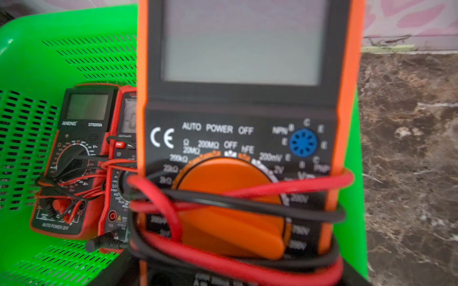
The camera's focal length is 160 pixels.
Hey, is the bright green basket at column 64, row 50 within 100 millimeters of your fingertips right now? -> No
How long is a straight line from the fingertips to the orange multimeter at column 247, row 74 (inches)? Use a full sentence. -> The distance separating the orange multimeter at column 247, row 74 from the fingertips is 3.3 inches.
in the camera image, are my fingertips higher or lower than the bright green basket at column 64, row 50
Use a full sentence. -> In the camera image, the fingertips appear lower than the bright green basket at column 64, row 50.
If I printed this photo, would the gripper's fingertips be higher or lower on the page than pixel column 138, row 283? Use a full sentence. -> The gripper's fingertips are higher in the photo.
